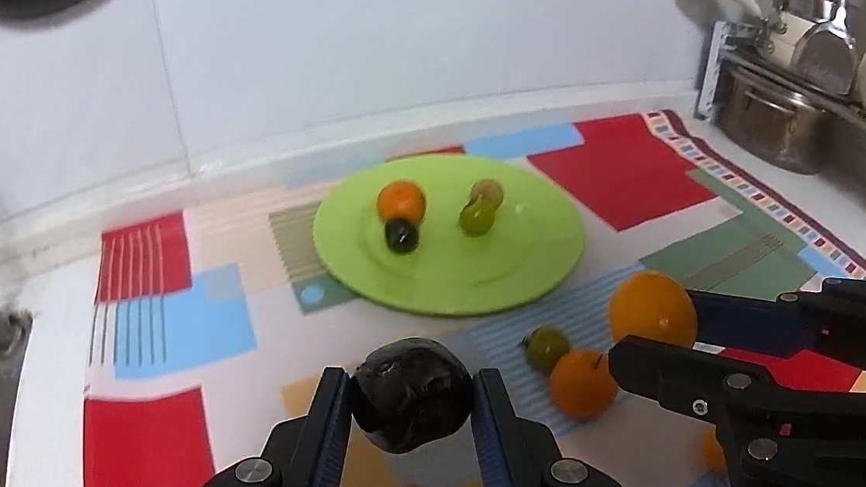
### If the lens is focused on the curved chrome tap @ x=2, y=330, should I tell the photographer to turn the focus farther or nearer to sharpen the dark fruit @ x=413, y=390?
nearer

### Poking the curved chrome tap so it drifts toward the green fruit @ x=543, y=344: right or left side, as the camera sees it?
left

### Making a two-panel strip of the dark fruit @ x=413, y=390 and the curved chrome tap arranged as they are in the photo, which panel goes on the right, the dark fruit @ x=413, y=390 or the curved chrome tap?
the dark fruit

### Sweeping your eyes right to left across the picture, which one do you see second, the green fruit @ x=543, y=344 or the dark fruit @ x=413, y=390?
the dark fruit

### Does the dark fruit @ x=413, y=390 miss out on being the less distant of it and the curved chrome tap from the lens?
no

